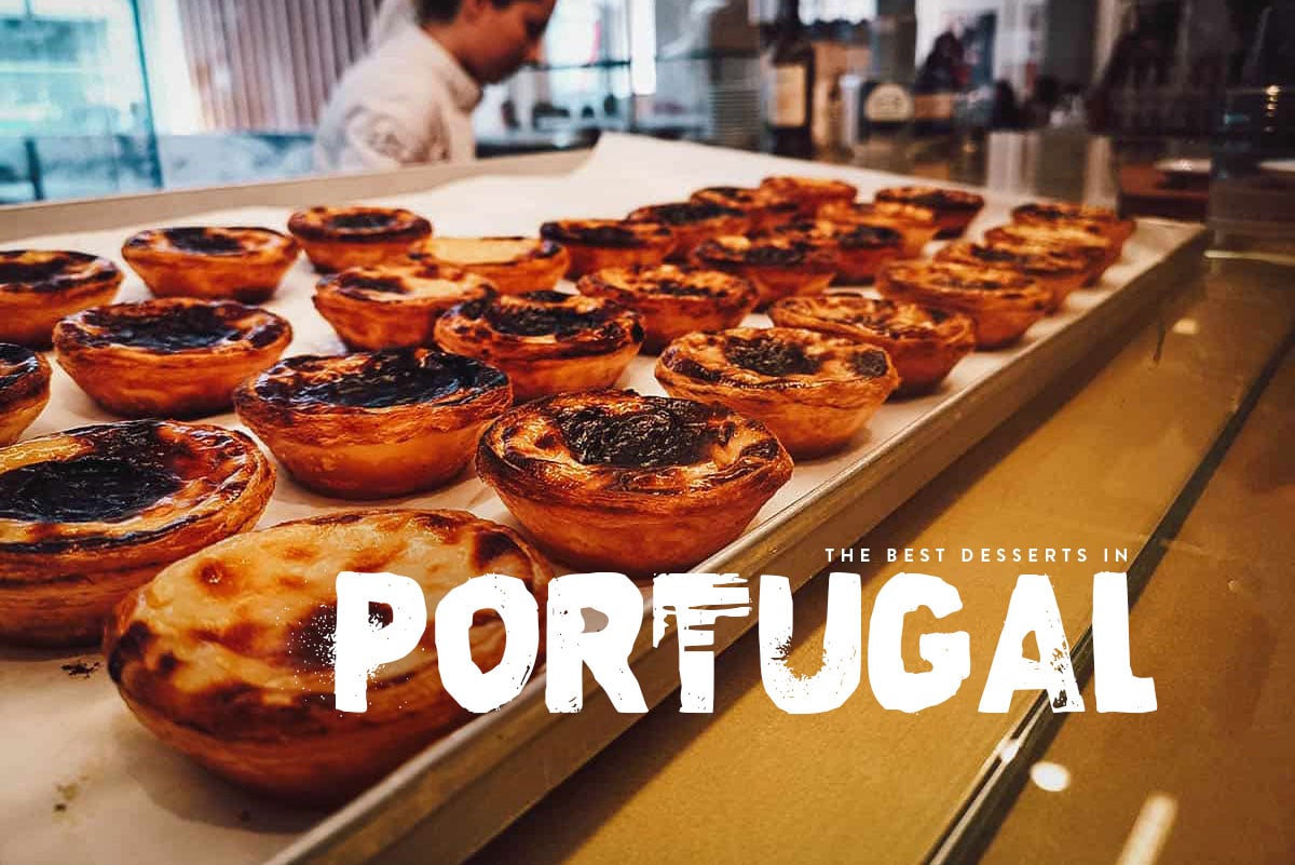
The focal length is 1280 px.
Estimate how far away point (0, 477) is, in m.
0.260
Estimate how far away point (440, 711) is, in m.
0.208
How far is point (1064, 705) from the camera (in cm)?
22.7
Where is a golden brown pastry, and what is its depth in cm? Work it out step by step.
Pixel: (278, 646)
Endpoints: (127, 704), (546, 569)
Apparent size = √((546 − 127)² + (704 − 569)²) = 440 px
True size ≈ 7.3 cm
Distance = focal length × true size ÷ apparent size = 1280 × 7.3 ÷ 440 = 21.2 cm
